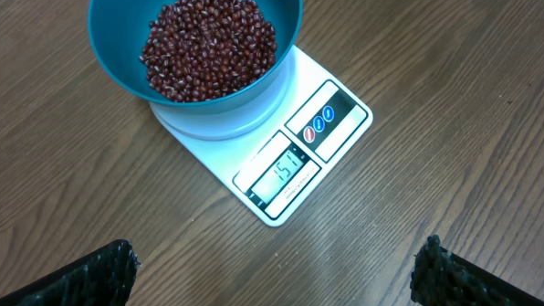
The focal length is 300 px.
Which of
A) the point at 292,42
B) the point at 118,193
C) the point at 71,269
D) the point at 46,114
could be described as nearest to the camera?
the point at 71,269

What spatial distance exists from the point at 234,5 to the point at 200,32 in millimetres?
43

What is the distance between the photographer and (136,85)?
0.25m

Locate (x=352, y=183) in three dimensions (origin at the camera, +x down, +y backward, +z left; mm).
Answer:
(30, -291, -80)

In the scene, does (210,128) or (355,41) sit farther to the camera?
(355,41)

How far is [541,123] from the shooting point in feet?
0.97

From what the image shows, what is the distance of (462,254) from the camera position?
0.27m

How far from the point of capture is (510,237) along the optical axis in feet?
0.89

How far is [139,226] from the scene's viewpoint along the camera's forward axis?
0.29 metres

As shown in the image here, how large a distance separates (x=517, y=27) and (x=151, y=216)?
0.45m

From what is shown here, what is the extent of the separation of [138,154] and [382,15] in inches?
12.25

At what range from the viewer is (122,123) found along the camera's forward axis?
0.32 m

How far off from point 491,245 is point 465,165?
77 millimetres

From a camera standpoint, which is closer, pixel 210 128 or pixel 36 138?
pixel 210 128

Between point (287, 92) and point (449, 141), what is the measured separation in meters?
0.17

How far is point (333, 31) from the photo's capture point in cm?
33.3

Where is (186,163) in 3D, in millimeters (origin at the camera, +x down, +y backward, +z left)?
(11, -304, 87)

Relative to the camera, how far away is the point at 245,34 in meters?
0.27

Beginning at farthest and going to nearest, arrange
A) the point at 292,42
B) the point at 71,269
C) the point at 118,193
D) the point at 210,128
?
1. the point at 118,193
2. the point at 210,128
3. the point at 292,42
4. the point at 71,269

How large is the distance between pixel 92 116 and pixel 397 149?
32.4 cm

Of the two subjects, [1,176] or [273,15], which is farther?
[1,176]

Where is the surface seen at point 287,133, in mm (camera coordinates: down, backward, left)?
(-18, -285, -16)

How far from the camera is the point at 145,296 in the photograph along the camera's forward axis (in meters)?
0.28
